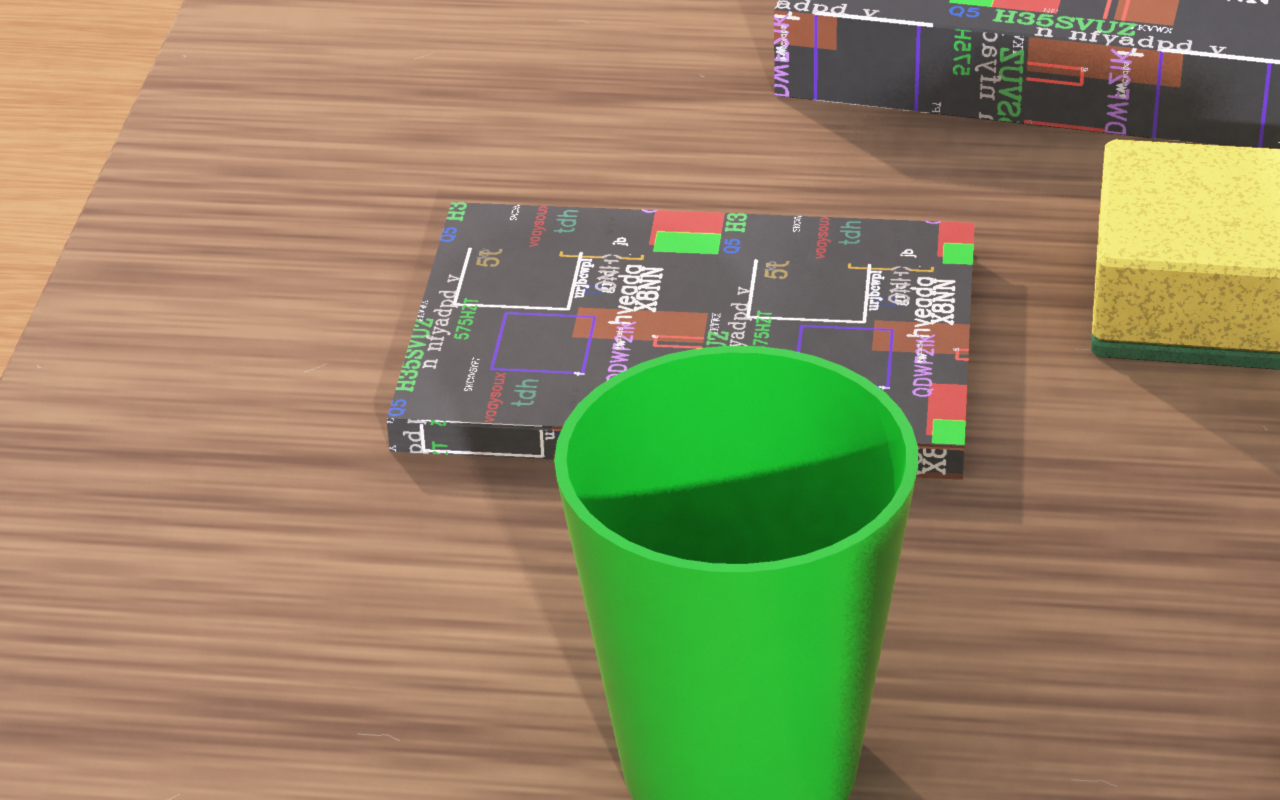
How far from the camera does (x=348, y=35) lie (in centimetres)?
113.2

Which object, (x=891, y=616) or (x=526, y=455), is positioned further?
(x=526, y=455)

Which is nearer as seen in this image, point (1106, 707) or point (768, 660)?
point (768, 660)

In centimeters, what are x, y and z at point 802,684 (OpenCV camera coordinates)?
(4.1, 7.2, 74.3)

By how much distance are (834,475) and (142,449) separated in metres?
0.25

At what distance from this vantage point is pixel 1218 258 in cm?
93.0

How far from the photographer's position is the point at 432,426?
0.92 metres

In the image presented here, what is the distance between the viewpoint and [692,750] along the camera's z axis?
0.76 meters

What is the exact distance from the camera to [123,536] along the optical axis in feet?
2.94

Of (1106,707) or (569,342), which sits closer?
(1106,707)

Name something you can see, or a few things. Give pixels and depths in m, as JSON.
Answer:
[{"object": "book", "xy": [670, 289], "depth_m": 0.970}]

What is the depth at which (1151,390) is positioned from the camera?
940 millimetres

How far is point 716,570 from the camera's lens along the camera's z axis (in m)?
0.71

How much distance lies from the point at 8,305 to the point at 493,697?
1725 mm

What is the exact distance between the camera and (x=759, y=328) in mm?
952

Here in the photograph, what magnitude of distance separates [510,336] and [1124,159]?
0.696ft

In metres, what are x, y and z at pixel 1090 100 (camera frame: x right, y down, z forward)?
(0.161, -0.107, 1.054)

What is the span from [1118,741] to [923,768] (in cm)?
5.5
